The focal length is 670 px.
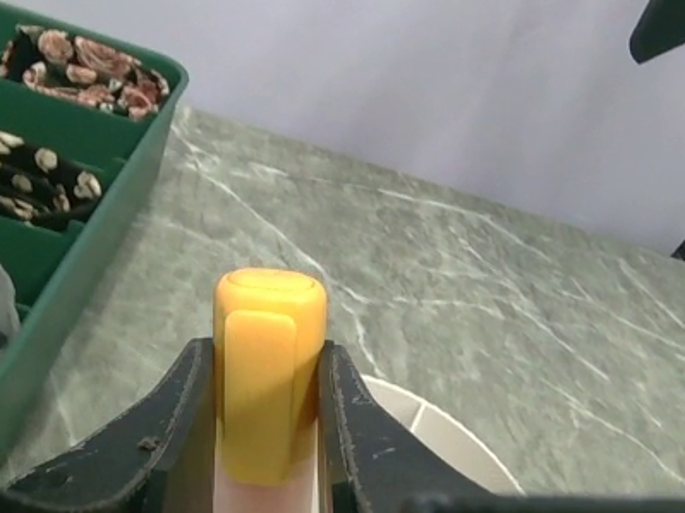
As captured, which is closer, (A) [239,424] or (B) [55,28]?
(A) [239,424]

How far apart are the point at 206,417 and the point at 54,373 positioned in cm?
25.9

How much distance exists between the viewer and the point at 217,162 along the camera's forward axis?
523 millimetres

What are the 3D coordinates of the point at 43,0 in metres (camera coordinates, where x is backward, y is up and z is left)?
(-0.556, 0.216, 0.252)

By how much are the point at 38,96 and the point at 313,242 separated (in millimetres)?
204

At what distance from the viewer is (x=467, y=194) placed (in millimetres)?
608

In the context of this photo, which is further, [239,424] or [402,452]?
[239,424]

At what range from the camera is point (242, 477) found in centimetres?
14.3

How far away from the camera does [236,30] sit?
1.834ft

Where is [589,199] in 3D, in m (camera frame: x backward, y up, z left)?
(-0.644, 0.053, -0.230)

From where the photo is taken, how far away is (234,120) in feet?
1.901

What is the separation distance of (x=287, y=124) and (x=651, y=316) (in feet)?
1.129

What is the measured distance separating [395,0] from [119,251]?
297 mm

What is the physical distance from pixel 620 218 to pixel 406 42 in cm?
27.3

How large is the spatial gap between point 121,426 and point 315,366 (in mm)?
52

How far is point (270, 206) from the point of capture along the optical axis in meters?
0.502

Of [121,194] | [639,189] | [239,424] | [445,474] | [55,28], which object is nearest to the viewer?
[445,474]

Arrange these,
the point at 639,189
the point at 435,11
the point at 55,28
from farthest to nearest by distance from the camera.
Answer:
the point at 639,189
the point at 435,11
the point at 55,28

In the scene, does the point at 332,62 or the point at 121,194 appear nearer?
the point at 121,194

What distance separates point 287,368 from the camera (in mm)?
135

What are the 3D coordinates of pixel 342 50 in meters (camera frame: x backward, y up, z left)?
(-0.565, 0.171, 0.001)

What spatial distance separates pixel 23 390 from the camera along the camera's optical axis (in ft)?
0.921

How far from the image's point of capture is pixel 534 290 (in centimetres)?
52.8
